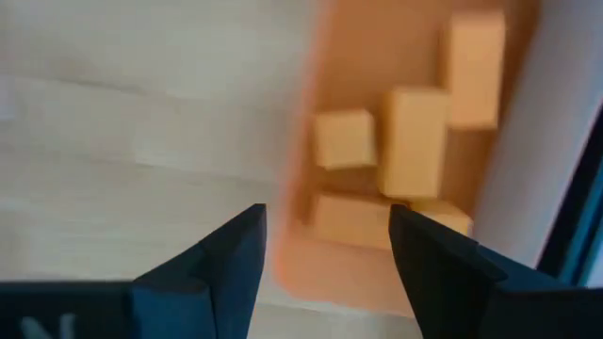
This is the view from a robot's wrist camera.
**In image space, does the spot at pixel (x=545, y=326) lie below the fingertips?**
yes

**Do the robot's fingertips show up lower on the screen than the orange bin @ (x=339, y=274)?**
no

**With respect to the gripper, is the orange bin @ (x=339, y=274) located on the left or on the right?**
right

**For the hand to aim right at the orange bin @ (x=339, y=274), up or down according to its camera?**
down

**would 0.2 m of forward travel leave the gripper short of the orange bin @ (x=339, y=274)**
no

